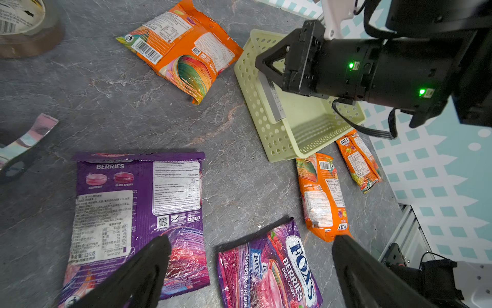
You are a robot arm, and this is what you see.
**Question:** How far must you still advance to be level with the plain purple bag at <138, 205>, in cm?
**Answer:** 8.0 cm

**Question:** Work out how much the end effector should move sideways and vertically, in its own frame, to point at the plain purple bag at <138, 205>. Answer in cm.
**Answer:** 12.0 cm left, then 4.8 cm down

